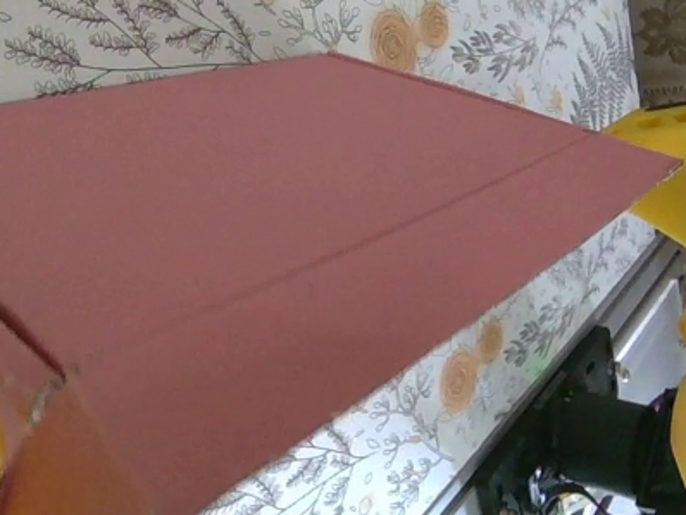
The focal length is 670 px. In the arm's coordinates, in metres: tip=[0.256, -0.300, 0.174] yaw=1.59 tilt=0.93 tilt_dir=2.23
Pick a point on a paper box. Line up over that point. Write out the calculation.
Paper box: pixel (185, 266)
Spot straight below the gripper: (308, 403)
Offset right in the picture ≈ 0.003 m
Offset up in the picture ≈ 0.018 m
Picture right, in the arm's axes = (cos(yaw), sin(yaw)) = (cos(1.59), sin(1.59)) = (-0.019, 1.000)
Picture up, in the arm's axes = (-sin(yaw), cos(yaw)) = (-1.000, -0.019)
Move = offset right × picture right + offset up × picture up = 0.003 × (-0.019, 1.000) + 0.018 × (-1.000, -0.019) = (-0.018, 0.003) m
New position = tip + move = (0.256, -0.300) + (-0.018, 0.003) = (0.238, -0.297) m
Length of the move = √((-0.018)² + 0.003²) = 0.018 m
Lined up before moving (within 0.02 m)? 0.018 < 0.02, so yes
